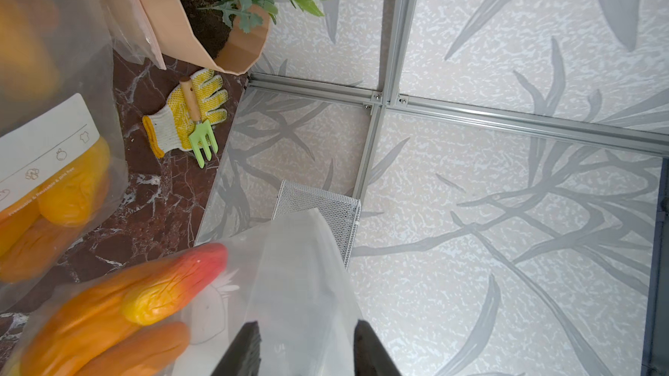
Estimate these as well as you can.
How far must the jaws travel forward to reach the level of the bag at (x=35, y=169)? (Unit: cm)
14.5 cm
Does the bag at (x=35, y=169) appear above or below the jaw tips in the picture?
Above
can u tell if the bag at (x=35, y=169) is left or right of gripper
Left
